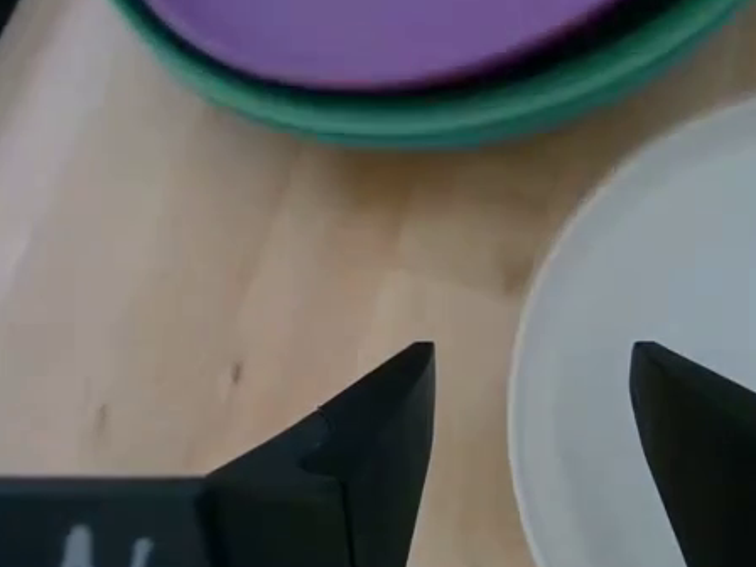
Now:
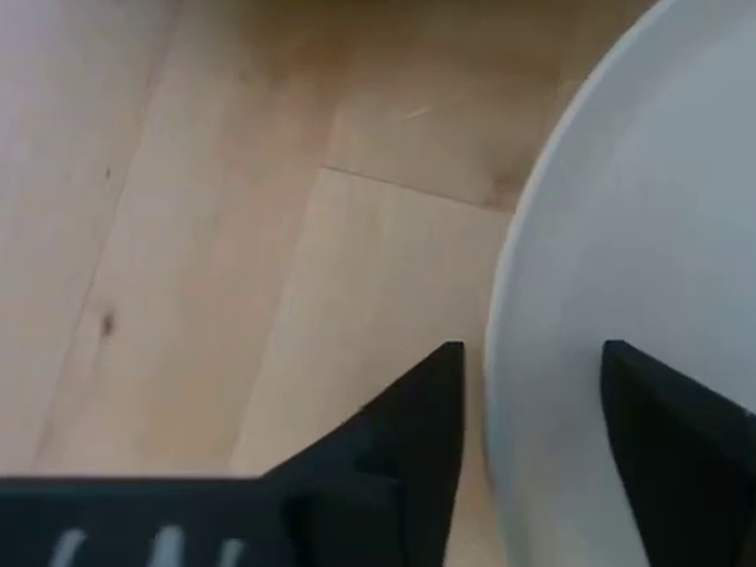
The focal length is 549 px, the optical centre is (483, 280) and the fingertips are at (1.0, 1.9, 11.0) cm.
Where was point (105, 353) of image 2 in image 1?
[235, 393]
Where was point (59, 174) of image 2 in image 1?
[207, 270]
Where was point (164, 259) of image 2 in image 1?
[278, 328]
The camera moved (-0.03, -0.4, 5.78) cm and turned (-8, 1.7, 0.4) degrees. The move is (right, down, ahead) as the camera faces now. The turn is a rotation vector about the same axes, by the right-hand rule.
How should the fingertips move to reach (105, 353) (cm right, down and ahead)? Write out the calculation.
Same point in image 1: (235, 393)
Lens distortion: small
Without the rotation = (235, 393) rotated by (8, -1.7, -0.4) degrees = (221, 318)
Parallax in x = 221 − 105 = 116 px
Pixels from centre = 221 − 483 = -262 px
Depth = (focal length × move right − pixels from centre × move ahead) / parallax = (549 × (-0.03) − (-262) × 5.78) / 116 = (-16.47 − (-1514.36)) / 116 = 1497.89 / 116 = 12.9 cm
Right of the camera = (x − centre x) × depth / focal length = (105 − 483) × 12.9 / 549 = -8.9 cm
Down from the camera = (y − centre y) × depth / focal length = (353 − 280) × 12.9 / 549 = 1.7 cm
Offset = (right, down, depth) − fingertips = (-8.9, 1.7, 12.9) − (1.0, 1.9, 11.0) = (-9.9, -0.2, 1.9) cm
If I closed now, would that point be between the fingertips? no
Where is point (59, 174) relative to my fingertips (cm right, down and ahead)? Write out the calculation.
Same point in image 1: (207, 270)
Lens distortion: small
Without the rotation = (207, 270) rotated by (8, -1.7, -0.4) degrees = (182, 194)
Parallax in x = 182 − 59 = 123 px
Pixels from centre = 182 − 483 = -301 px
Depth = (focal length × move right − pixels from centre × move ahead) / parallax = (549 × (-0.03) − (-301) × 5.78) / 123 = (-16.47 − (-1739.78)) / 123 = 1723.31 / 123 = 14.0 cm
Right of the camera ≈ -11.0 cm
Down from the camera ≈ -2.7 cm
Offset = (right, down, depth) − fingertips = (-11.0, -2.7, 14.0) − (1.0, 1.9, 11.0) = (-12.0, -4.6, 3.0) cm
If I closed now, would that point be between the fingertips? no
